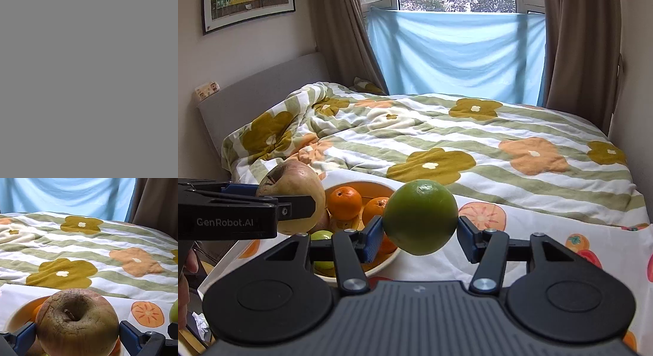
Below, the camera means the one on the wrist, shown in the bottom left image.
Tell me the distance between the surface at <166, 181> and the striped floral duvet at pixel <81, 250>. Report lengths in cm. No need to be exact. approximately 96 cm
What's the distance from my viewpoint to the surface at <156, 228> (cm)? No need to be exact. approximately 151 cm
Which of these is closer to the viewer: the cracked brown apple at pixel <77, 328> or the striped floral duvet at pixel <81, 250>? the cracked brown apple
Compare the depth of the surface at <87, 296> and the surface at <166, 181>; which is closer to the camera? the surface at <87, 296>
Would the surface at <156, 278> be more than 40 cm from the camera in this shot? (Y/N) Y
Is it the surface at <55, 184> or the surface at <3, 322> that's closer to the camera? the surface at <3, 322>
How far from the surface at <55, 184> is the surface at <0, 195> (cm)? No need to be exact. approximately 51 cm
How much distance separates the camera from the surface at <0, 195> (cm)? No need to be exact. approximately 143 cm
